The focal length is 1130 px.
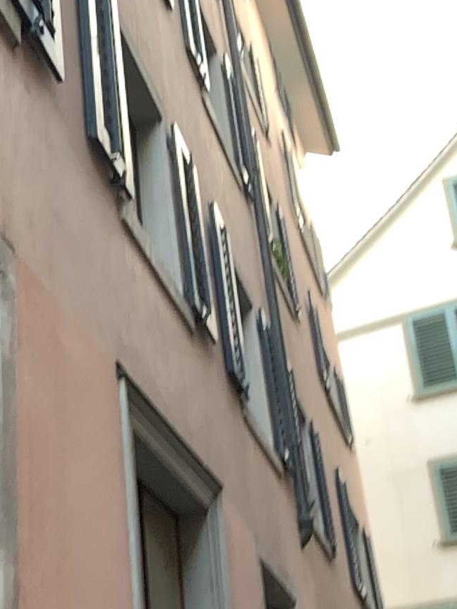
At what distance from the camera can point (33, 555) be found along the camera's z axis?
3490mm

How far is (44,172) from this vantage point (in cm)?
447

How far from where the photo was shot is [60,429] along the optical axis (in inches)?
156

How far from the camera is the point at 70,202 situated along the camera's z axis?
15.5ft
